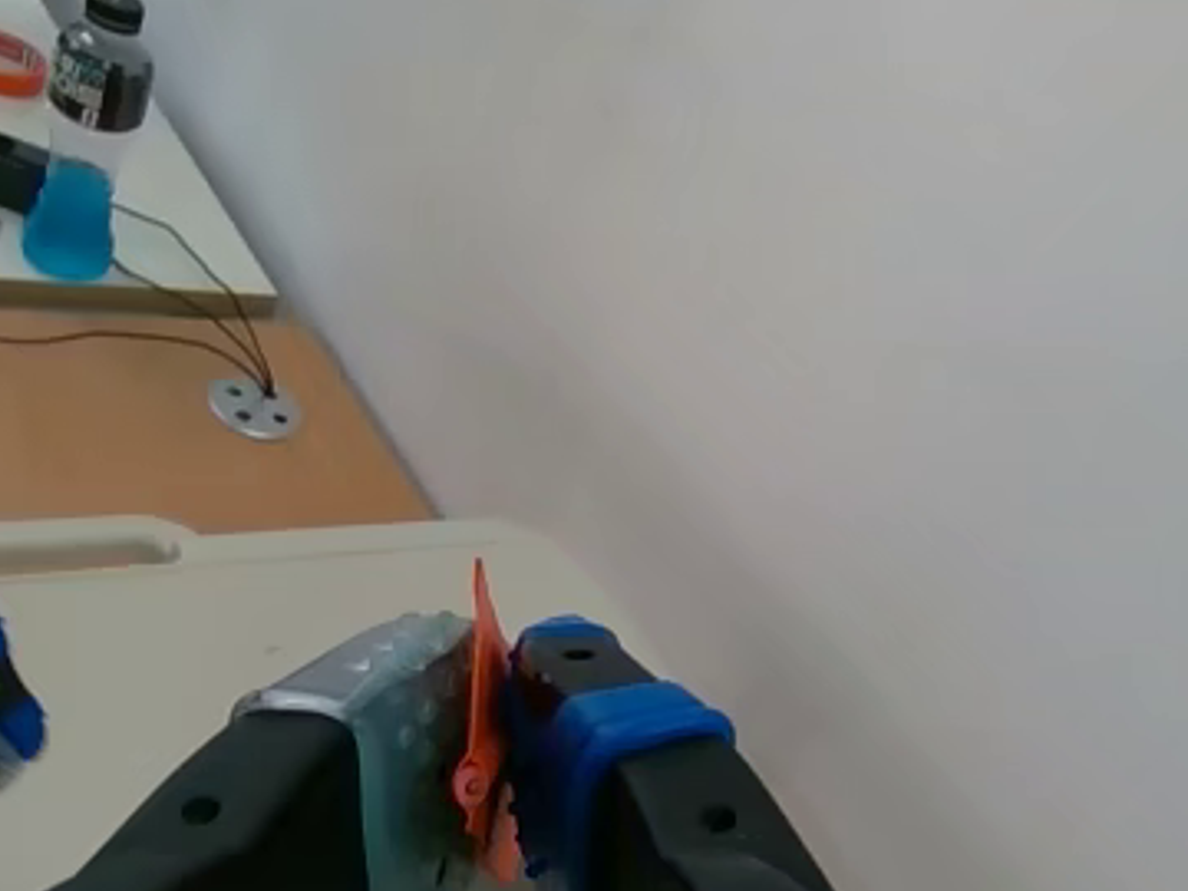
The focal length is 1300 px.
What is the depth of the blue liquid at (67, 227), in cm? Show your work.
Real size ≈ 9.0 cm
Edges: (67, 160), (67, 278)
Size in pixels = 278 - 160 = 118 px
Depth = focal length × real size / size in pixels = 1300 × 9.0 / 118 = 99.2 cm
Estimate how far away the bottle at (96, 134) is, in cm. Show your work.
Real size ≈ 5.7 cm
Edges: (51, 125), (131, 141)
Size in pixels = √((131 - 51)² + (141 - 125)²) = 82 px
Depth = focal length × real size / size in pixels = 1300 × 5.7 / 82 = 90.4 cm
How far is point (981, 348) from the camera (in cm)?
66.3
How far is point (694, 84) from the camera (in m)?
0.781
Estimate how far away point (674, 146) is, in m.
0.800
